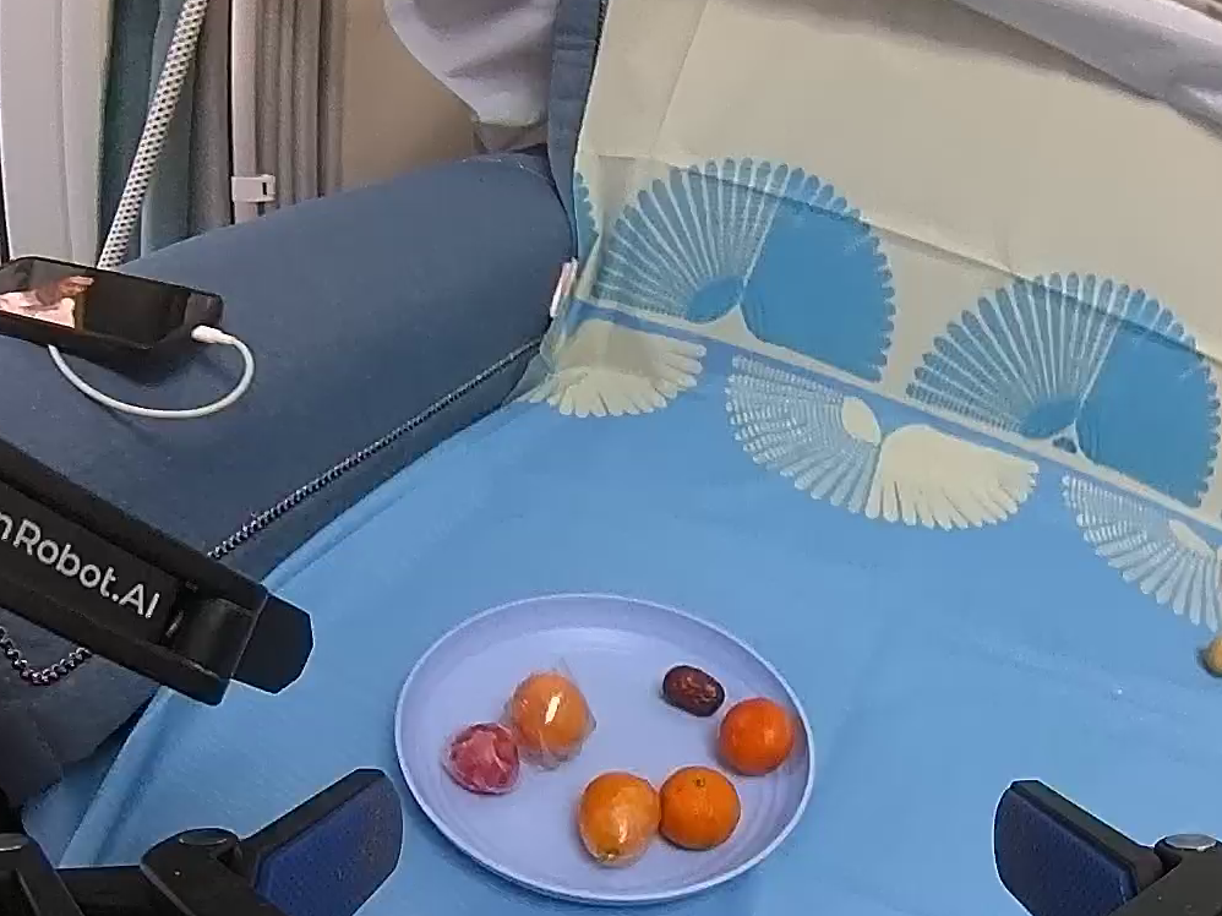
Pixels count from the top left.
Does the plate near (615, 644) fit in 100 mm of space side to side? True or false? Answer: false
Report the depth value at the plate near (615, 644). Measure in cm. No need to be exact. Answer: roughly 51 cm
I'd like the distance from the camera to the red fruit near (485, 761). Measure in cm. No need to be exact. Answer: roughly 40 cm
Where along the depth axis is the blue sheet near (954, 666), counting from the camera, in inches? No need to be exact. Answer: roughly 22 in
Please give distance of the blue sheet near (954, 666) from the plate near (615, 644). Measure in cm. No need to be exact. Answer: roughly 21 cm
